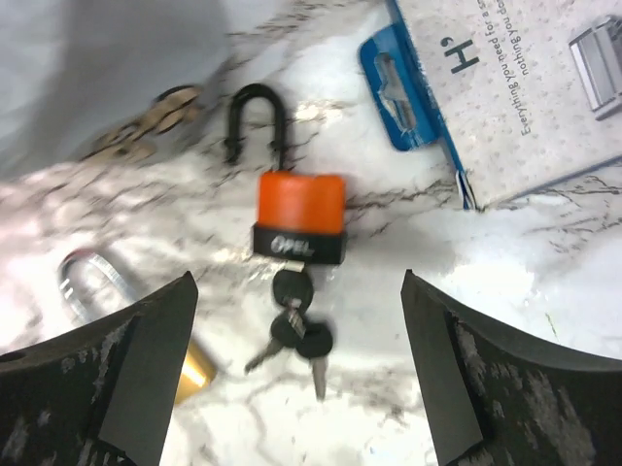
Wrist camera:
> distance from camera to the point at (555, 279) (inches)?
7.1
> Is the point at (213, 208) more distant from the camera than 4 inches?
yes
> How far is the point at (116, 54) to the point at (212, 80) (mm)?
58
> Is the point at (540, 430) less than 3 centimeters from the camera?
no
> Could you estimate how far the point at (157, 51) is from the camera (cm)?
12.6
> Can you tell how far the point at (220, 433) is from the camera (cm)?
25.4
